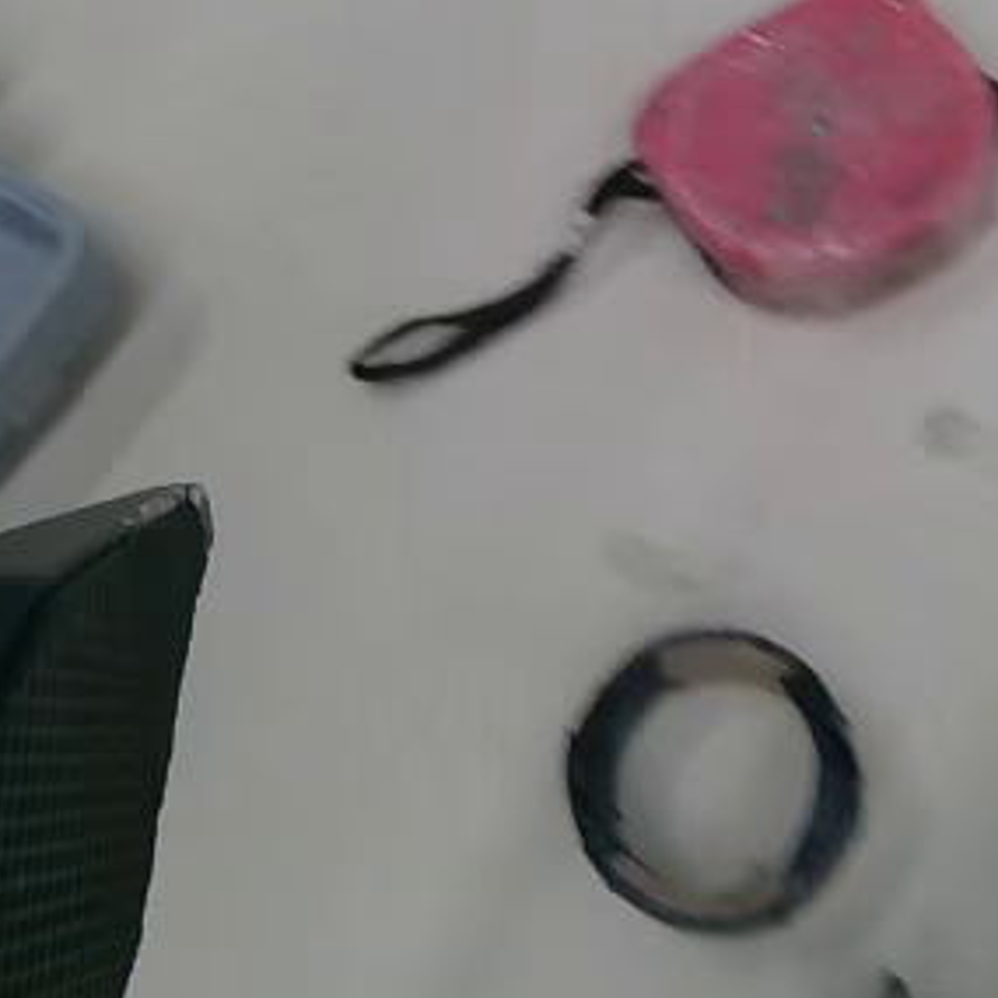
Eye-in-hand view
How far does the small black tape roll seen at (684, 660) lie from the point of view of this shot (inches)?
8.4
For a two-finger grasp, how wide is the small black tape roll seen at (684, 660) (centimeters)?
4.3
